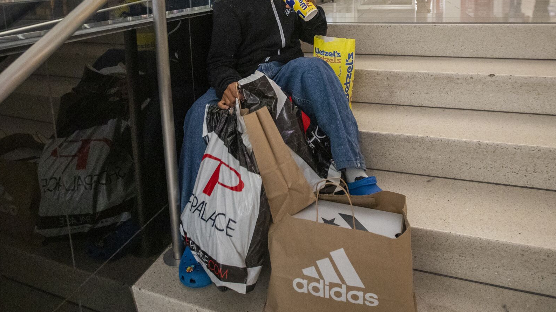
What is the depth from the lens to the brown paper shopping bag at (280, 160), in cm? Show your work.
Edge pixels: (263, 106), (294, 214)
Physical size across the line of sight: about 32.3 cm
Size in pixels = sqrt((294 - 263)^2 + (214 - 106)^2) = 112 px
Focal length: about 450 px
Distance from the camera = focal length * physical size / size in pixels = 450 * 32.3 / 112 = 129.8 cm
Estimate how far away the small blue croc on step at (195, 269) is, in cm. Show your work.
Edge pixels: (185, 248), (210, 284)
Physical size across the line of sight: about 13.7 cm
Size in pixels = sqrt((210 - 185)^2 + (284 - 248)^2) = 44 px
Distance from the camera = focal length * physical size / size in pixels = 450 * 13.7 / 44 = 140.1 cm
